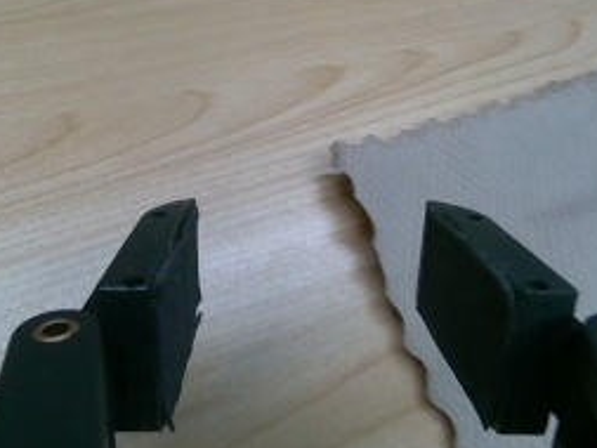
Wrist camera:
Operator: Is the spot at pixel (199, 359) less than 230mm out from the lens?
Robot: Yes.
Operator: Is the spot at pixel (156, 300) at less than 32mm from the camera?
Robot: No.
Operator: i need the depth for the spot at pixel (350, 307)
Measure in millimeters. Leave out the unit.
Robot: 142
